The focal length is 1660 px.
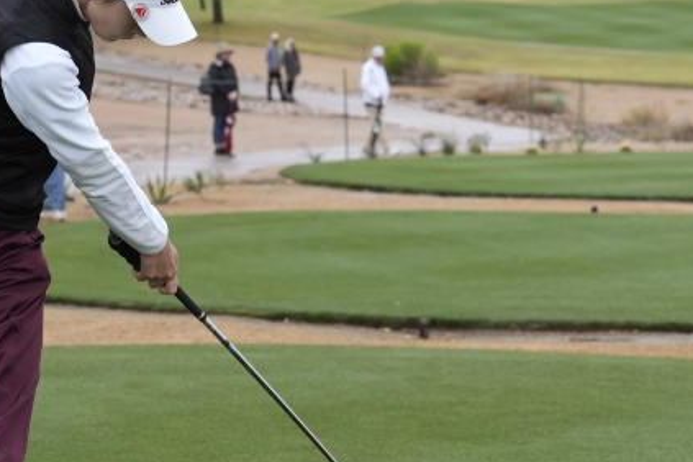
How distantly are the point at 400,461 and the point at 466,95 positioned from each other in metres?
41.5

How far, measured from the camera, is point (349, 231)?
20533 millimetres

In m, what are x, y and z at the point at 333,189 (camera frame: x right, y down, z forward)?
(-0.21, -0.69, 27.39)

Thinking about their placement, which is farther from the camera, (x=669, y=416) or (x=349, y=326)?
(x=349, y=326)

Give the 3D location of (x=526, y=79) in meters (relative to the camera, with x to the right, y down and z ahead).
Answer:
(5.38, -4.52, 49.33)

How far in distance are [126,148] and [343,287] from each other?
66.3 ft

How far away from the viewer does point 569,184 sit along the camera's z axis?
88.1 feet

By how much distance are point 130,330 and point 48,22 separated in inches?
388

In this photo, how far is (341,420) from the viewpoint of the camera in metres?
9.51

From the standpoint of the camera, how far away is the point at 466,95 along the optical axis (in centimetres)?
4953

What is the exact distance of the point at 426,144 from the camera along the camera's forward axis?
37447mm

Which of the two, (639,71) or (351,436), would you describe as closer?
(351,436)

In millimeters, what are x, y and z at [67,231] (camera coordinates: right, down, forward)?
(-3518, 15, 21247)

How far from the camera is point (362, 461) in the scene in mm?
8448

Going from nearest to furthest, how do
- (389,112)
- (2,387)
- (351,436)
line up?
(2,387) < (351,436) < (389,112)

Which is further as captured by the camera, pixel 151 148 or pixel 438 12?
pixel 438 12

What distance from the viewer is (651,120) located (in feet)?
141

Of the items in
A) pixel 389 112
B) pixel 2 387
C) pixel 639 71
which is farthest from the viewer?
pixel 639 71

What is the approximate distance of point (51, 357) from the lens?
1204cm

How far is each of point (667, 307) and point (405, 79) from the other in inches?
1503

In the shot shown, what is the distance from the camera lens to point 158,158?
34191 millimetres

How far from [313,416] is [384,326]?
4996 millimetres

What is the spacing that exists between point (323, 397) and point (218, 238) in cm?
1010
